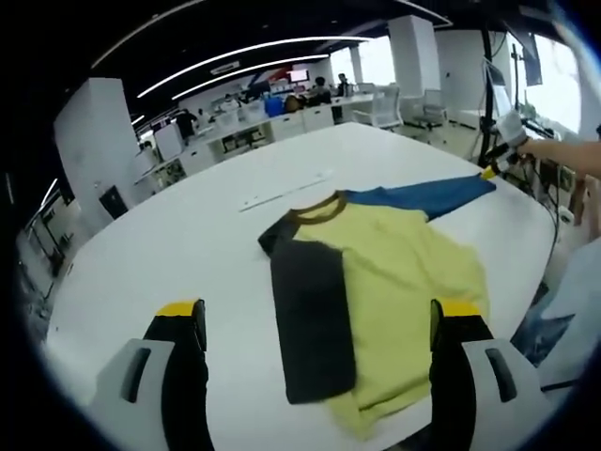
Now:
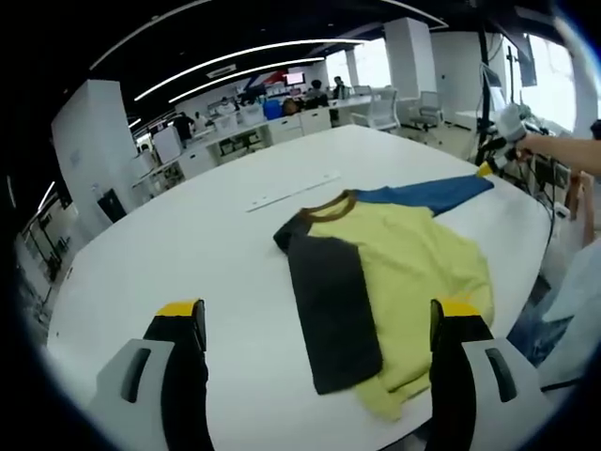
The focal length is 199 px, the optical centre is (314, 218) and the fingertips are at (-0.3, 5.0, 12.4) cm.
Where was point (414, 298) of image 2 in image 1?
[400, 308]
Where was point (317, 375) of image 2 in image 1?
[290, 385]
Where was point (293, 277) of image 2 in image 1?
[274, 283]
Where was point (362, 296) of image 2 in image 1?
[341, 305]
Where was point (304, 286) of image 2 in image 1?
[285, 292]
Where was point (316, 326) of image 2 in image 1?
[295, 334]
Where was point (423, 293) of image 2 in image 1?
[410, 303]
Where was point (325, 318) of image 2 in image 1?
[305, 325]
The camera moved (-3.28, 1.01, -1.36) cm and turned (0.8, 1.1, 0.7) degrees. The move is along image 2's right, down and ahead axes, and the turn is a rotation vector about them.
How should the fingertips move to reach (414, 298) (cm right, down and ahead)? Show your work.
In image 1: (400, 308)
Lens distortion: too large to triangulate
Depth ≈ 24.4 cm
Right of the camera ≈ 14.4 cm
Down from the camera ≈ 11.6 cm
From the fingertips = (right, down, depth) - fingertips = (14.4, 11.6, 24.4) - (-0.3, 5.0, 12.4) = (14.7, 6.6, 12.0) cm
Between the fingers? no
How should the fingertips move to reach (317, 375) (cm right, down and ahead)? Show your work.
In image 1: (290, 385)
Lens distortion: too large to triangulate
Depth ≈ 18.6 cm
Right of the camera ≈ 0.4 cm
Down from the camera ≈ 19.2 cm
From the fingertips = (right, down, depth) - fingertips = (0.4, 19.2, 18.6) - (-0.3, 5.0, 12.4) = (0.7, 14.2, 6.2) cm
Between the fingers? no
